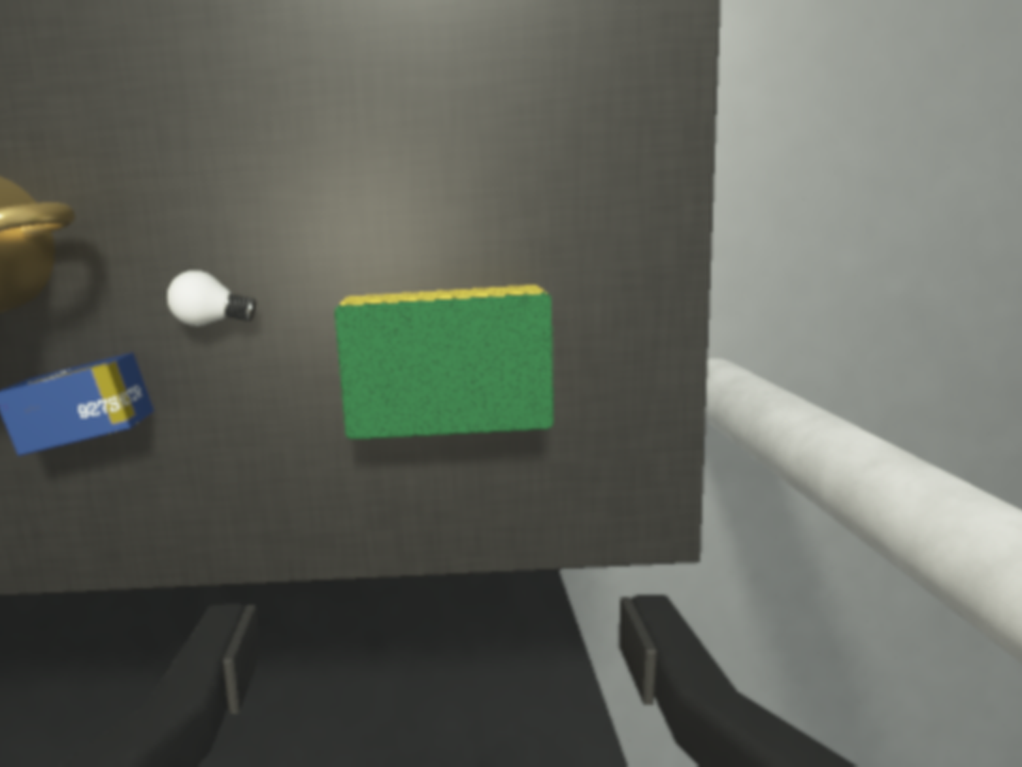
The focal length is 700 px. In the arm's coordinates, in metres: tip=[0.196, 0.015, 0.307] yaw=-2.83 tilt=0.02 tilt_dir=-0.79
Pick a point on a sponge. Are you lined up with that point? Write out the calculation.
Sponge: at (446, 363)
Where the gripper would land: (434, 354)
Gap right in the picture: about 0.006 m
Gap up in the picture: about -0.005 m
Picture right, in the arm's axes = (cos(yaw), sin(yaw)) = (cos(-2.83), sin(-2.83)) = (-0.952, -0.307)
Picture up, in the arm's axes = (-sin(yaw), cos(yaw)) = (0.307, -0.952)
Move = gap right * picture right + gap up * picture up = 0.006 * (-0.952, -0.307) + (-0.005) * (0.307, -0.952) = (-0.007, 0.003) m
Target = tip + move = (0.196, 0.015) + (-0.007, 0.003) = (0.189, 0.018) m
Length of the move = sqrt((-0.007)^2 + 0.003^2) = 0.008 m
Lined up (within 0.02 m)? 0.008 < 0.02, so yes
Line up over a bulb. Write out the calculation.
Bulb: at (207, 301)
Where the gripper would land: (434, 354)
Gap right in the picture: about -0.120 m
Gap up in the picture: about 0.029 m
Picture right, in the arm's axes = (cos(yaw), sin(yaw)) = (cos(-2.83), sin(-2.83)) = (-0.952, -0.307)
Picture up, in the arm's axes = (-sin(yaw), cos(yaw)) = (0.307, -0.952)
Move = gap right * picture right + gap up * picture up = -0.120 * (-0.952, -0.307) + 0.029 * (0.307, -0.952) = (0.123, 0.009) m
Target = tip + move = (0.196, 0.015) + (0.123, 0.009) = (0.319, 0.024) m
Length of the move = sqrt(0.123^2 + 0.009^2) = 0.123 m
Lined up already (within 0.02 m)? 0.123 >= 0.02, so no
